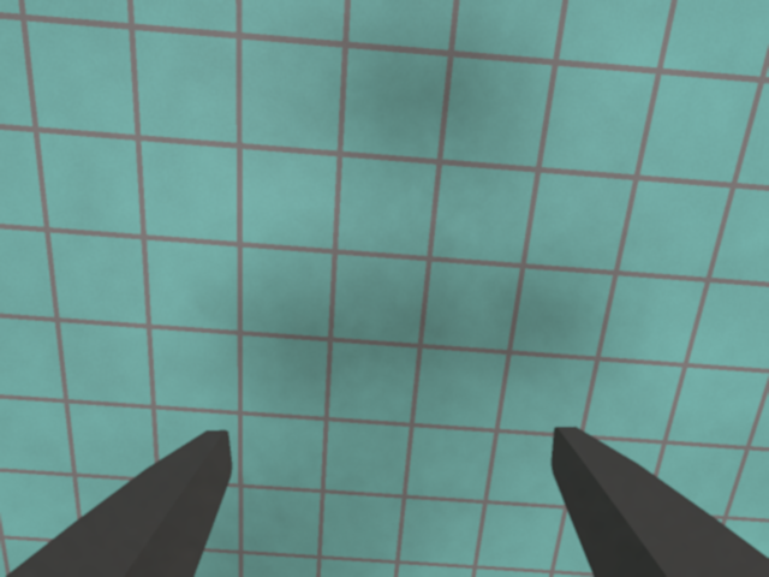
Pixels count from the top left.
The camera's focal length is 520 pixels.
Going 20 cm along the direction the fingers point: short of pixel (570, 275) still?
Nope
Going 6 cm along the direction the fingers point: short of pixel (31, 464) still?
Yep
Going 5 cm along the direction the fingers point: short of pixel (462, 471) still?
Yep
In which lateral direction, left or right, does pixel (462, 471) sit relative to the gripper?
Right
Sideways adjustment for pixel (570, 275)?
Right: 7.2 cm
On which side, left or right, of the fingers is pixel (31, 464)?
Left
